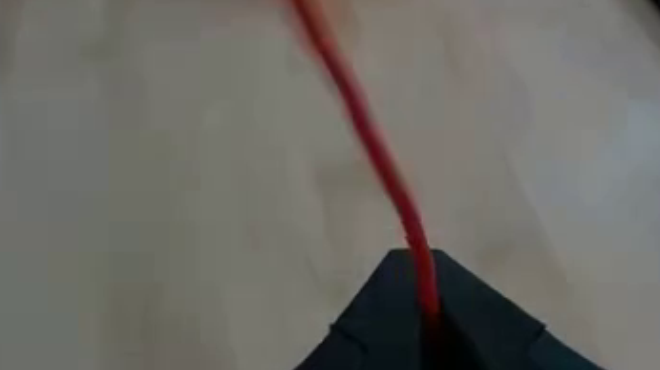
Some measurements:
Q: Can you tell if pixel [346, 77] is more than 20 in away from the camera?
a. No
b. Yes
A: a.
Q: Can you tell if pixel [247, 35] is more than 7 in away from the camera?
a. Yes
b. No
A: a.
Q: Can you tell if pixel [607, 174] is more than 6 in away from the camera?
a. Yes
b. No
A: a.
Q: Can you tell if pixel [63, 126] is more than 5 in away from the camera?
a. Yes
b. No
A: a.
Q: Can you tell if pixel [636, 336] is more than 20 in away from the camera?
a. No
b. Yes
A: a.
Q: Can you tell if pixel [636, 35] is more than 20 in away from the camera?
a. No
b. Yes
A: a.
